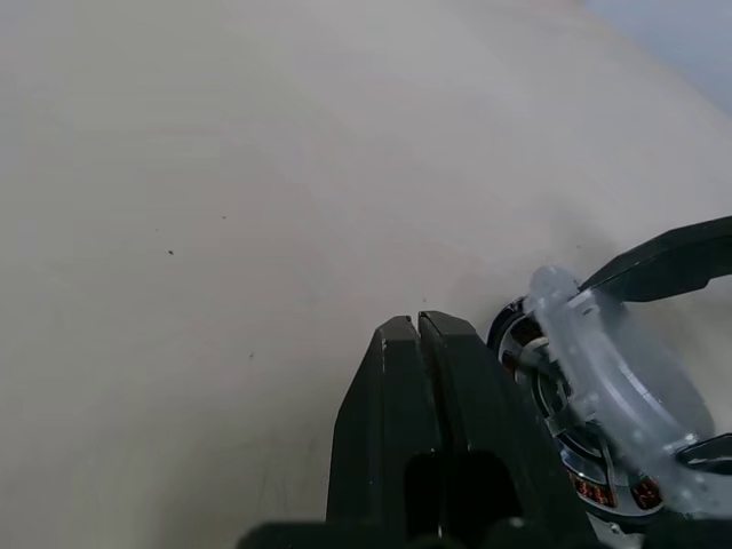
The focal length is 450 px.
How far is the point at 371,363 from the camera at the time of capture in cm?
7.8

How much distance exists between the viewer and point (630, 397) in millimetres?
118

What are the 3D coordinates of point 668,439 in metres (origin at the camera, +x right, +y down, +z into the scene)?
(0.075, 0.040, 0.111)

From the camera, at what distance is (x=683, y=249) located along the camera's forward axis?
0.163 metres

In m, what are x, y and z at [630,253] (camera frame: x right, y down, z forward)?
(0.100, -0.010, 0.170)

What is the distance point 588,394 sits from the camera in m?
0.122

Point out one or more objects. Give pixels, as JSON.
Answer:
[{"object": "motor housing", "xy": [572, 451]}]

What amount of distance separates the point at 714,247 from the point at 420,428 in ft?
0.529

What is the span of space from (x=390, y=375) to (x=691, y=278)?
0.161 m

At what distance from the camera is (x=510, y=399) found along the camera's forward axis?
6.7 centimetres

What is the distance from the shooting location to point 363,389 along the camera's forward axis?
7.3 centimetres

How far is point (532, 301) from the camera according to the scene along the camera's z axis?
0.154 metres

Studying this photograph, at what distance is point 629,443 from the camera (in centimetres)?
11.4

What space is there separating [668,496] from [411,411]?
0.090 metres
